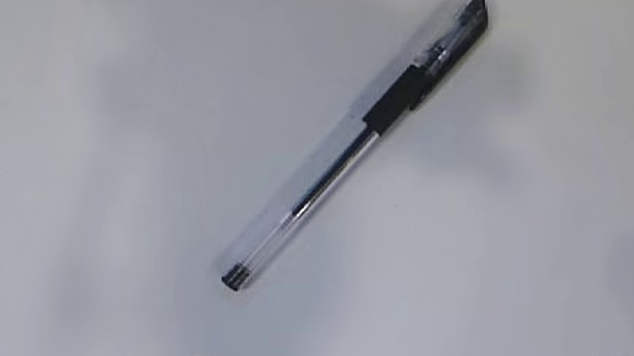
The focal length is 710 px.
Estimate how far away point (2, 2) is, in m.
0.268
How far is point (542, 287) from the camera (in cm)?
29.1
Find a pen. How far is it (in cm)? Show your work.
Pixel: (254, 252)
Endpoints: (225, 284), (486, 5)
Apparent size = √((486 − 225)² + (284 − 5)²) = 382 px
True size ≈ 14.8 cm
Distance = focal length × true size ÷ apparent size = 710 × 14.8 ÷ 382 = 27.5 cm
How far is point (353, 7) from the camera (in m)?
0.281
